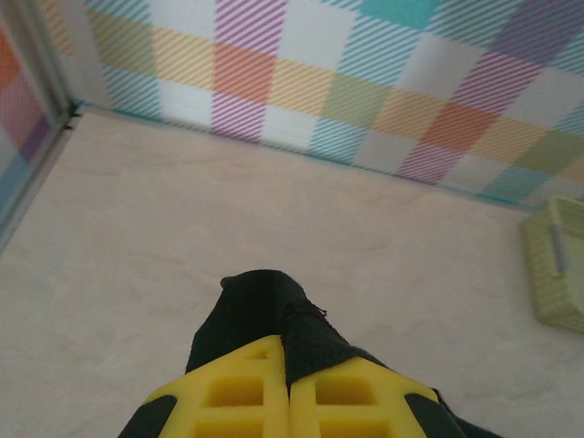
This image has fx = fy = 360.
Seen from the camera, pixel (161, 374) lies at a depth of 42.5 cm.
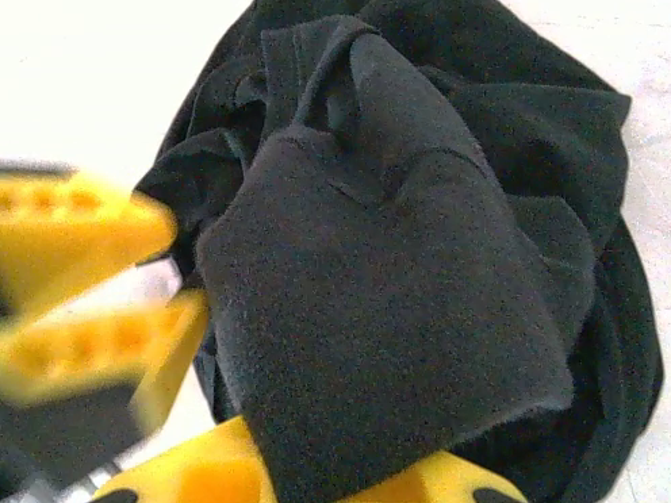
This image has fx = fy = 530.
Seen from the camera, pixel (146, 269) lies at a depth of 38.4 cm.
